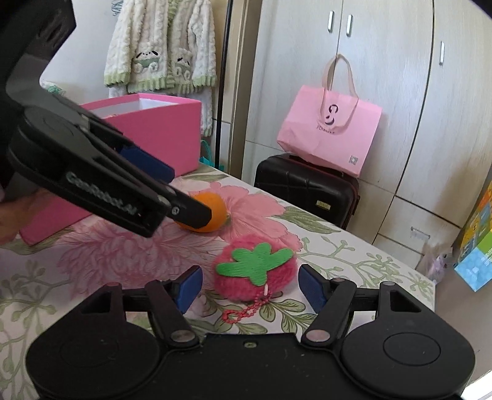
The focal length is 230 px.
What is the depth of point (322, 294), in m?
0.099
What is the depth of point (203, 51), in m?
0.878
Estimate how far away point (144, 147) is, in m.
0.256
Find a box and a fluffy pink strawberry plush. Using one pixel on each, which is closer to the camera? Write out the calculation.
Box: at (161, 124), depth ≈ 26.0 cm
Fluffy pink strawberry plush: at (253, 261), depth ≈ 15.3 cm
Comparison: 15.3 < 26.0
Closer to the camera: fluffy pink strawberry plush
